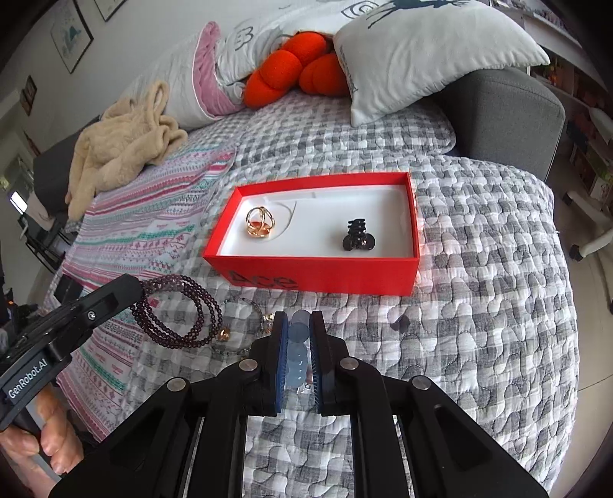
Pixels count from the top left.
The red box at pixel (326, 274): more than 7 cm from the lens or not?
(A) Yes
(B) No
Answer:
A
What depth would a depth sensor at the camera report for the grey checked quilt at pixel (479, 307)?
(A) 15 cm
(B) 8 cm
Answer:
A
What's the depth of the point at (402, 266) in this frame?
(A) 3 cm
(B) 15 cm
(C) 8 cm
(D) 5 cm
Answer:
B
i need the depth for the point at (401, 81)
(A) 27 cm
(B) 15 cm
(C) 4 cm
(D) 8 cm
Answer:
A
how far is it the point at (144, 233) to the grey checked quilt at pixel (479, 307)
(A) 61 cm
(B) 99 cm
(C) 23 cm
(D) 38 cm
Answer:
A
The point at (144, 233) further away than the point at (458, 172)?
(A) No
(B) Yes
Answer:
B
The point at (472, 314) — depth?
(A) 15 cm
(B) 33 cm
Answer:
A
